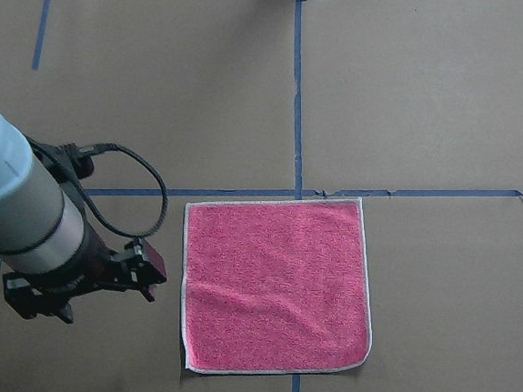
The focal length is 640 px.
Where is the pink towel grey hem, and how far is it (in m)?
(269, 286), 0.844 m
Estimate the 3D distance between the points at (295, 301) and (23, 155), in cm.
44.3
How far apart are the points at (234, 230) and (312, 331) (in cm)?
17.8
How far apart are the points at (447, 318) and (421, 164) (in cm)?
23.2
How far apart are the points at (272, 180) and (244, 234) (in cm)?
9.2
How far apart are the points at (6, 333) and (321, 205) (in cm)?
44.7
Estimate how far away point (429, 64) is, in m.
0.979
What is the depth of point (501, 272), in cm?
85.8
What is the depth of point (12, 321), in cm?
82.7
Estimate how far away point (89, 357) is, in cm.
81.3
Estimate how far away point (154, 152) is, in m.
0.922
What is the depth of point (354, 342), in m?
0.820
